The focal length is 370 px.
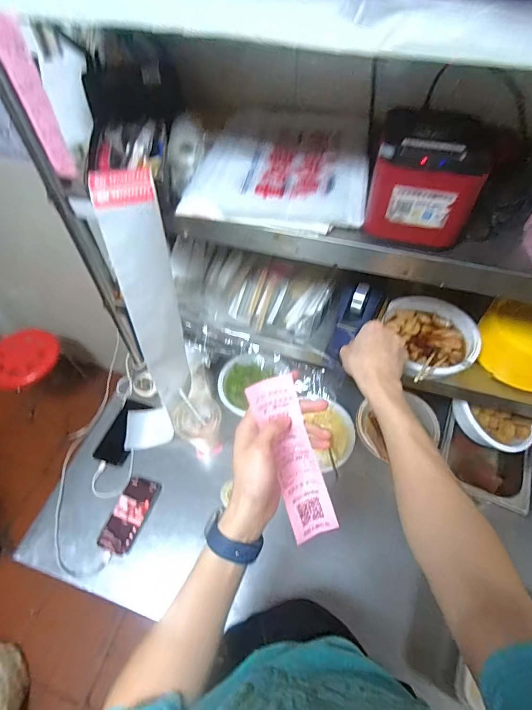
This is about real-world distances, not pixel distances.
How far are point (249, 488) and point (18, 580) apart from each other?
1.470m

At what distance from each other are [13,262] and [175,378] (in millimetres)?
1468

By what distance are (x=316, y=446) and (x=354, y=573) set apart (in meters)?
0.459

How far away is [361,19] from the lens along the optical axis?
319mm

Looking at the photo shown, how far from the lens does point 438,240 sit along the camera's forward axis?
467mm

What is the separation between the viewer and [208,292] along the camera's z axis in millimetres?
711

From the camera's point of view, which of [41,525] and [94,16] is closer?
[94,16]

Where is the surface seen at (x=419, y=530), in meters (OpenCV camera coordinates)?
(0.155, 0.177, 0.378)

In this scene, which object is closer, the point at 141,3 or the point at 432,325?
the point at 141,3

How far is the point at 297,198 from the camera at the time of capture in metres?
0.520

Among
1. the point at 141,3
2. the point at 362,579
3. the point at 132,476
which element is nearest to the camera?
the point at 141,3

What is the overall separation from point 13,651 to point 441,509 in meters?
1.574

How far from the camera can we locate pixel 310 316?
0.708 metres

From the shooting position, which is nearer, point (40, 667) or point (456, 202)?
point (456, 202)

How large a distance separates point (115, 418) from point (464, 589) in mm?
763

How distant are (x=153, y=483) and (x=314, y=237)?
0.590 m

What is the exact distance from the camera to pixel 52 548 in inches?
28.94

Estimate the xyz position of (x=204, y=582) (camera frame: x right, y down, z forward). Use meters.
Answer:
(-0.062, 0.230, 0.381)

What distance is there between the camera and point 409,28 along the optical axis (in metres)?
0.315

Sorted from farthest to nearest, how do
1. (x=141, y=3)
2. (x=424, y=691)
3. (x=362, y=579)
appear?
1. (x=362, y=579)
2. (x=424, y=691)
3. (x=141, y=3)

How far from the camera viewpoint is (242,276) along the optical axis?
0.773 metres

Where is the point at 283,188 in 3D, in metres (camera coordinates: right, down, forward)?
(0.025, -0.239, 0.535)

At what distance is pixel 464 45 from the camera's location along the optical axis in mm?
314
